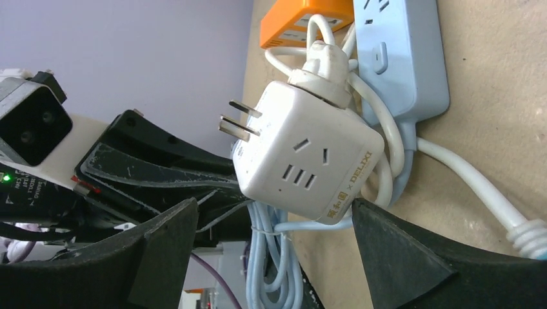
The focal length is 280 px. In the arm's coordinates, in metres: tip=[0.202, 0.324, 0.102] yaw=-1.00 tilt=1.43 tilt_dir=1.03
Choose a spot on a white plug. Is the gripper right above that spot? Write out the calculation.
White plug: at (308, 150)
Spot straight below the gripper: (409, 212)
Error right in the picture ≈ 0.036 m, after correcting for the viewing angle (in raw pixels, the point is left of the landing spot)
Error up in the picture ≈ 0.021 m
Picture right, in the arm's axes = (cos(yaw), sin(yaw)) = (cos(-1.00), sin(-1.00)) = (0.540, -0.841)
Picture up, in the arm's axes = (-sin(yaw), cos(yaw)) = (0.841, 0.540)
Move = error right × picture right + error up × picture up = 0.036 × (0.540, -0.841) + 0.021 × (0.841, 0.540) = (0.037, -0.019) m
Goal = tip + move = (0.202, 0.324) + (0.037, -0.019) = (0.239, 0.305) m
Length of the move = √(0.037² + (-0.019)²) = 0.042 m
Lined up (within 0.02 m)? 0.042 ≥ 0.02, so no
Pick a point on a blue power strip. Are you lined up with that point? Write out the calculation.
Blue power strip: at (399, 44)
Spot straight below the gripper: (409, 212)
Error right in the picture ≈ 0.044 m, after correcting for the viewing angle (in raw pixels, the point is left of the landing spot)
Error up in the picture ≈ 0.083 m
Picture right, in the arm's axes = (cos(yaw), sin(yaw)) = (cos(-1.00), sin(-1.00)) = (0.540, -0.841)
Picture up, in the arm's axes = (-sin(yaw), cos(yaw)) = (0.841, 0.540)
Move = error right × picture right + error up × picture up = 0.044 × (0.540, -0.841) + 0.083 × (0.841, 0.540) = (0.094, 0.008) m
Goal = tip + move = (0.202, 0.324) + (0.094, 0.008) = (0.296, 0.332) m
Length of the move = √(0.094² + 0.008²) = 0.094 m
Lined up (within 0.02 m)? 0.094 ≥ 0.02, so no
